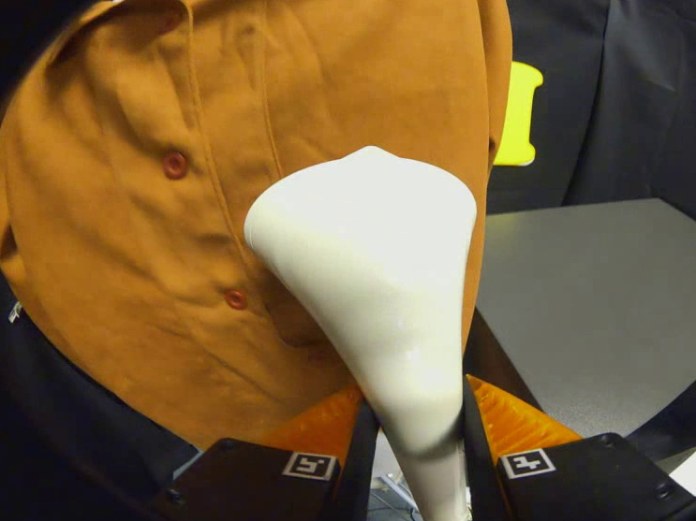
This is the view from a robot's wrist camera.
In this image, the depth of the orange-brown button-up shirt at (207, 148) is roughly 13 cm.
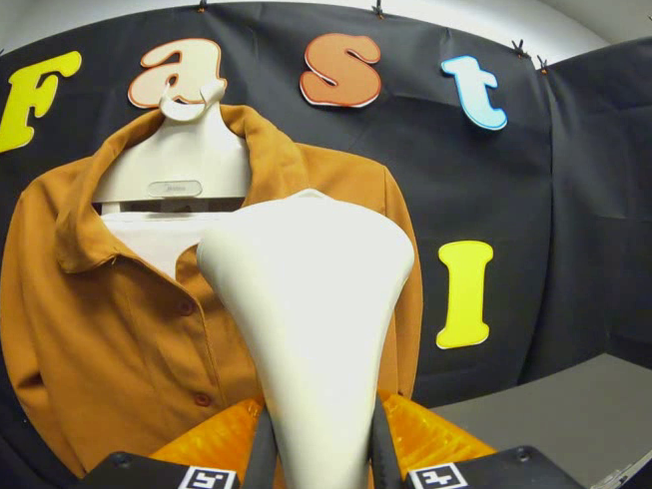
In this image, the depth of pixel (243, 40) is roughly 63 cm.
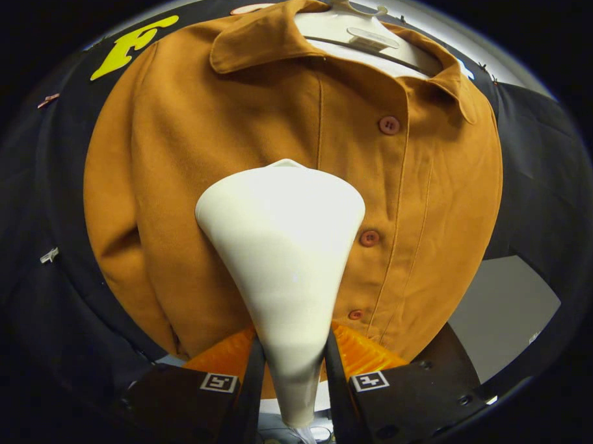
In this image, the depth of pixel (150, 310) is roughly 14 cm.
